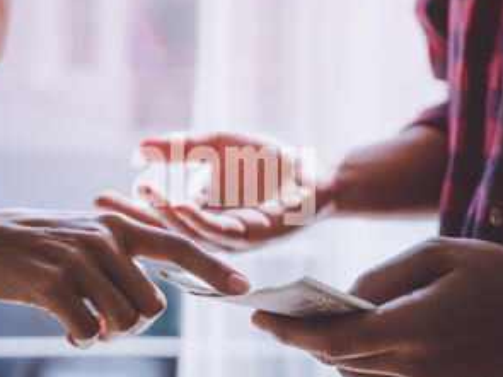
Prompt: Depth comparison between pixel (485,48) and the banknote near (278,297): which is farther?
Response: pixel (485,48)

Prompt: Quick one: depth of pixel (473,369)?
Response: 22 inches

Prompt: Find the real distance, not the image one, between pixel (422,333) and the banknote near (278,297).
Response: 4 inches

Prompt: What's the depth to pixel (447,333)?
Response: 22 inches

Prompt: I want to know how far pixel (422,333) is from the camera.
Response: 22 inches

